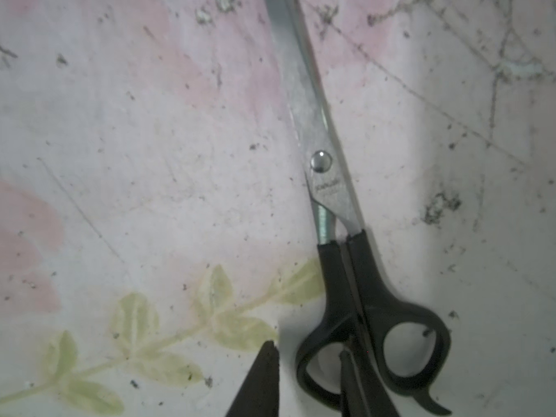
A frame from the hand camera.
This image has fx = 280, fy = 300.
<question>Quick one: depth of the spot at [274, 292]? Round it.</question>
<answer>10 centimeters</answer>
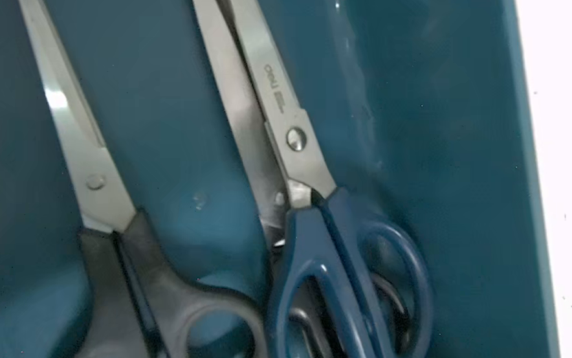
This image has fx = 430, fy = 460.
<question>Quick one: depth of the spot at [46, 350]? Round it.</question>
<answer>13 centimeters</answer>
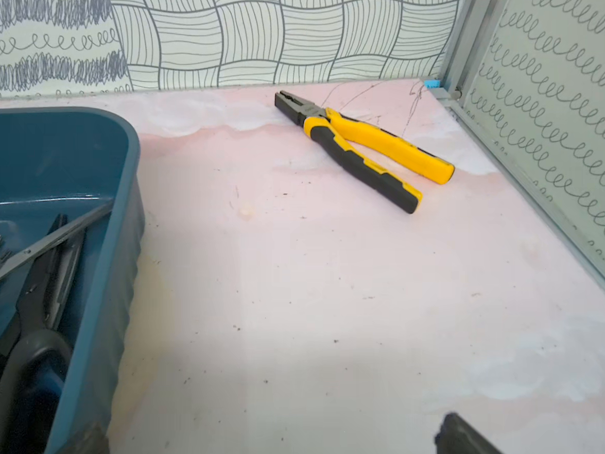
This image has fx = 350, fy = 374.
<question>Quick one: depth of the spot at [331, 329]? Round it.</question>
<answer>20 centimeters</answer>
